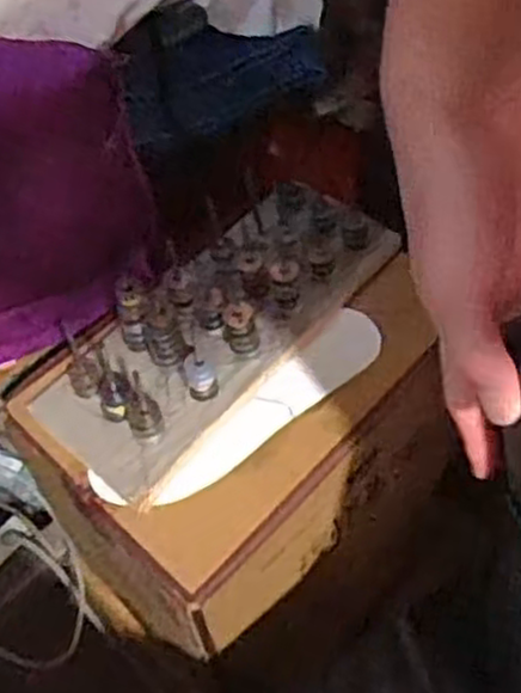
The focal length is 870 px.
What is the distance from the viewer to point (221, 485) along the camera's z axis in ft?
2.03

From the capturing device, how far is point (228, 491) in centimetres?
61.6

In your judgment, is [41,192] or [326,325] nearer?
[41,192]

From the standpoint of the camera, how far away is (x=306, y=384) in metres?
0.64

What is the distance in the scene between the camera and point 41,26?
64.0 cm

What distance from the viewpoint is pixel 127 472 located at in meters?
0.61

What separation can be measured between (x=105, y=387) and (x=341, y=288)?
19.3cm

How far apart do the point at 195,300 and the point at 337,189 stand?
1.392ft

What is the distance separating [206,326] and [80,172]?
14.8cm

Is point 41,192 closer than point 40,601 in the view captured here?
Yes

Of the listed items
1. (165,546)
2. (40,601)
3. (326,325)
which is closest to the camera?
(165,546)

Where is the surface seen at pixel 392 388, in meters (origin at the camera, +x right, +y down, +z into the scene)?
(0.098, 0.031, 0.655)

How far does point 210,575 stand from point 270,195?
0.962 ft

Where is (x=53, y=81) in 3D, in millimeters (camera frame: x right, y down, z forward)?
(-129, -164, 533)

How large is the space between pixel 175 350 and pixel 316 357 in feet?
0.35

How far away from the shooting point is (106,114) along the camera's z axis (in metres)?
0.55

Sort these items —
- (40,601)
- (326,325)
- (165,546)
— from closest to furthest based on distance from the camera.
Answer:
(165,546) < (326,325) < (40,601)

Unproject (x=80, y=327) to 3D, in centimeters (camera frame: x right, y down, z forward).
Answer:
(-14.6, -1.7, 72.7)

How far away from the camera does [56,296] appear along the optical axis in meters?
0.70

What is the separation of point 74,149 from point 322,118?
0.49 m

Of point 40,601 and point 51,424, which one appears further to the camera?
point 40,601

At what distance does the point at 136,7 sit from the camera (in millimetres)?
615

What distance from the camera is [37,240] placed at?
649 mm
